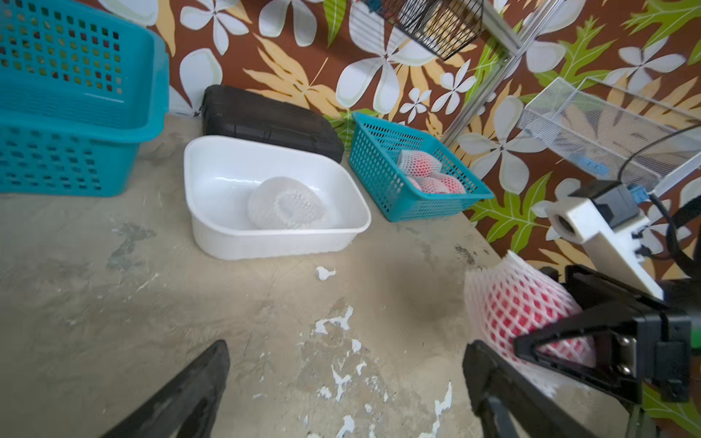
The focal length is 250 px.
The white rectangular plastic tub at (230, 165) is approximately 16.3 cm in width.
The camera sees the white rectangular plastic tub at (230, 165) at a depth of 35.9 cm.
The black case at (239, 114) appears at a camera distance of 38.6 cm.
